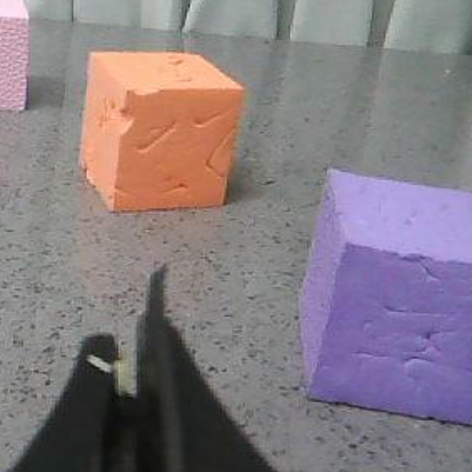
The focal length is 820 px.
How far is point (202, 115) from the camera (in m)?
0.38
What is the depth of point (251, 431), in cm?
25.7
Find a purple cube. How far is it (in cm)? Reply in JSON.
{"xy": [417, 287], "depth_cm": 25.2}
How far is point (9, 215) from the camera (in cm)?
37.7
